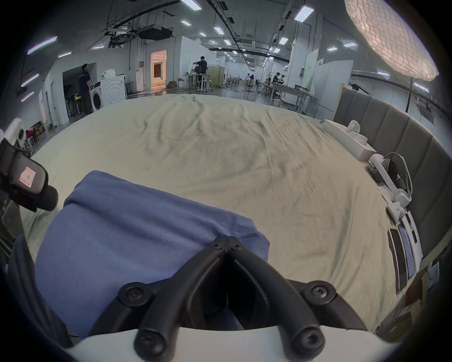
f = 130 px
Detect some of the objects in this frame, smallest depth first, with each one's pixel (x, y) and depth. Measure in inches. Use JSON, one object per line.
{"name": "metal table", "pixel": [305, 96], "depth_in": 97.5}
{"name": "metal table", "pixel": [191, 81], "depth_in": 196.5}
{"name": "metal table", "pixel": [232, 81], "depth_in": 211.2}

